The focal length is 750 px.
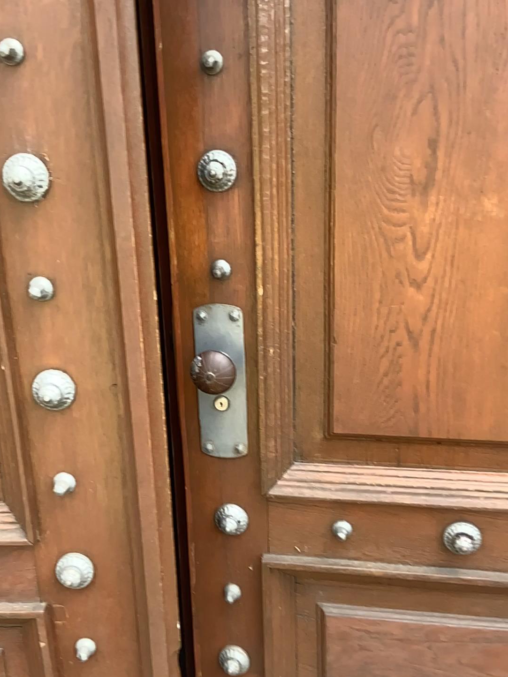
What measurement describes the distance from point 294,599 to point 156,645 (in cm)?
28

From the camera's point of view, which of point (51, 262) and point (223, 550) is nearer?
point (51, 262)

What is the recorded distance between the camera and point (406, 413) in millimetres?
1224

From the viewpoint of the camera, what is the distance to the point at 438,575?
1.29m

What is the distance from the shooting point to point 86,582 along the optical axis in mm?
1188

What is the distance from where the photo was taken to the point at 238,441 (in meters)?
1.27

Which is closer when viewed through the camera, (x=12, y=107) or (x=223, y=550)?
(x=12, y=107)

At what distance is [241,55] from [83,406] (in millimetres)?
564

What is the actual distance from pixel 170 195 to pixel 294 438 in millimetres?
453

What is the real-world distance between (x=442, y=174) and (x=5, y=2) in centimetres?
64

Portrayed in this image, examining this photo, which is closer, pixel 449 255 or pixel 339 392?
pixel 449 255

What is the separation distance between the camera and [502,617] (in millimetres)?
1297

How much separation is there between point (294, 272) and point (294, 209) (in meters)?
0.10

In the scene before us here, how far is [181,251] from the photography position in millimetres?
1200

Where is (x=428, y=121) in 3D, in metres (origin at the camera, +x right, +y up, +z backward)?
(0.25, 0.31, -1.09)

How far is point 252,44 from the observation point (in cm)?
109

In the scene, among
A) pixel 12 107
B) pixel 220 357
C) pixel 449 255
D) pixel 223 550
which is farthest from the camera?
pixel 223 550

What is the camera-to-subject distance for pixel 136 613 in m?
1.20

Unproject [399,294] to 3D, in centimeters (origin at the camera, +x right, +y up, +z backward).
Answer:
(23, 7, -117)

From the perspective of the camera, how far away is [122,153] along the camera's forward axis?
99 cm

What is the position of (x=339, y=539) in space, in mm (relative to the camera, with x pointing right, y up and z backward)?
(151, -353, -1303)

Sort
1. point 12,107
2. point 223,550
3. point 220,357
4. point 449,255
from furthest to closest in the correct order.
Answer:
point 223,550, point 220,357, point 449,255, point 12,107

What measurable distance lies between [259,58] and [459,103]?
29cm
